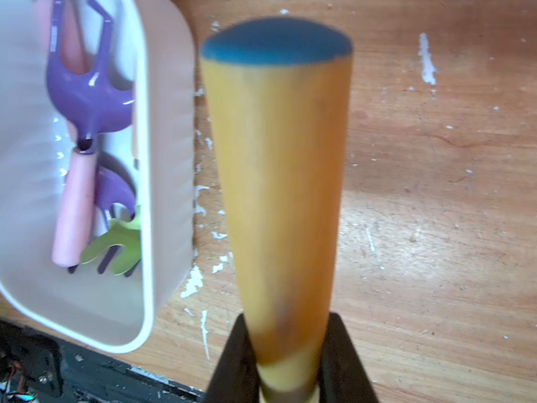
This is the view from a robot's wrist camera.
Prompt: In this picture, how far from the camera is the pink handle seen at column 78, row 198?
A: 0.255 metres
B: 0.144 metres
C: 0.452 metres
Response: A

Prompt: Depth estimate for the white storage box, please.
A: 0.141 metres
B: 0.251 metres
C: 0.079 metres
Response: B

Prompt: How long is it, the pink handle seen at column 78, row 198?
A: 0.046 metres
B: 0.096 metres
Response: B

